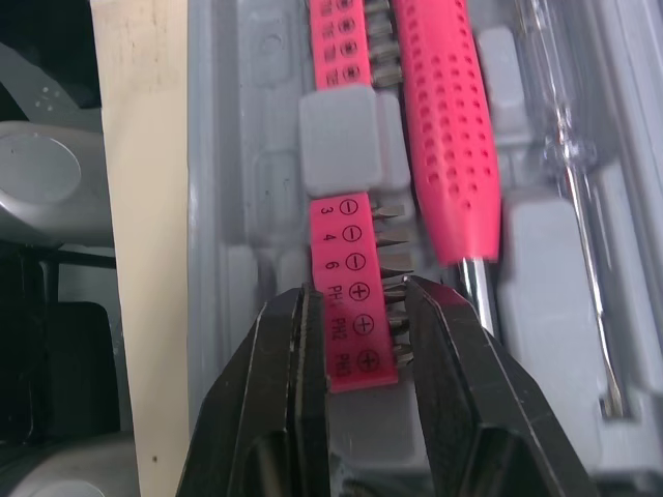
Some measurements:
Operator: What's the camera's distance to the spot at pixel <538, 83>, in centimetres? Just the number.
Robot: 11.1
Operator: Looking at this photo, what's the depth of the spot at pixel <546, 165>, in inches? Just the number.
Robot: 4.2
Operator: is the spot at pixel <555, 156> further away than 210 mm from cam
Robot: nope
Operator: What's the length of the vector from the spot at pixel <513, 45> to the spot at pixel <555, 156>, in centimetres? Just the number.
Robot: 3.5
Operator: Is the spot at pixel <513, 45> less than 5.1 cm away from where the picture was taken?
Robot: nope
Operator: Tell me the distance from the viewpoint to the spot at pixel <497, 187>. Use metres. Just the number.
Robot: 0.103
